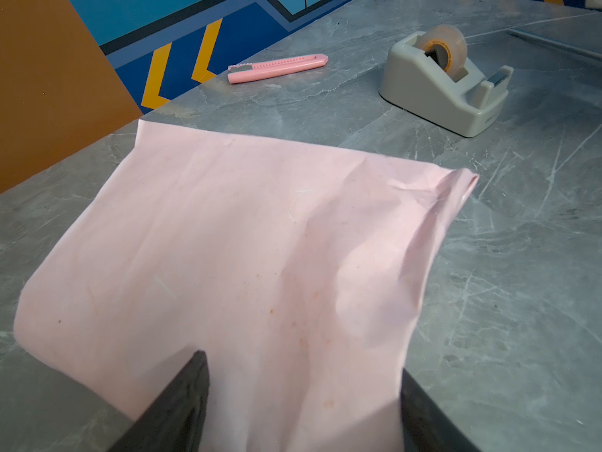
the beige tape dispenser size along longest axis - 0.12 m
the pink cutter depth - 0.35 m
range to the paper - 0.12 m
